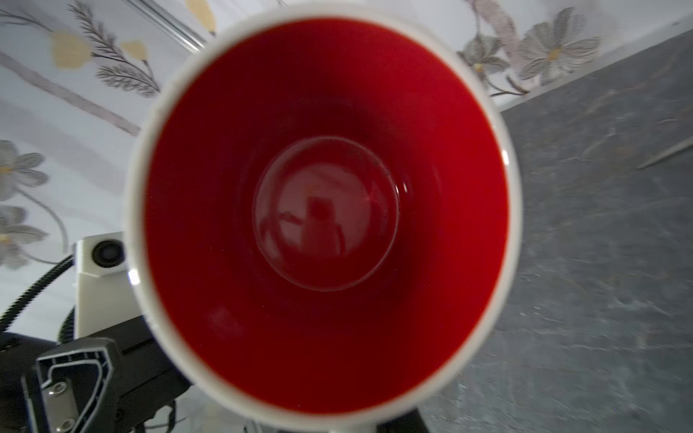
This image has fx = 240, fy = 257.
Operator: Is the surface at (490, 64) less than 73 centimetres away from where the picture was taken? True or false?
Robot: True
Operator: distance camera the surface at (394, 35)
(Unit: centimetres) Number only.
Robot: 5.6
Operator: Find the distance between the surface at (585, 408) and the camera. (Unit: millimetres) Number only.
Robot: 209
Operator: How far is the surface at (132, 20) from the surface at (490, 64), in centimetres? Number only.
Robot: 81.9
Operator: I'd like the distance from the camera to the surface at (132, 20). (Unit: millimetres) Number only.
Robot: 593
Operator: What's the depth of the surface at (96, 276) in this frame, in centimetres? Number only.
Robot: 19.3
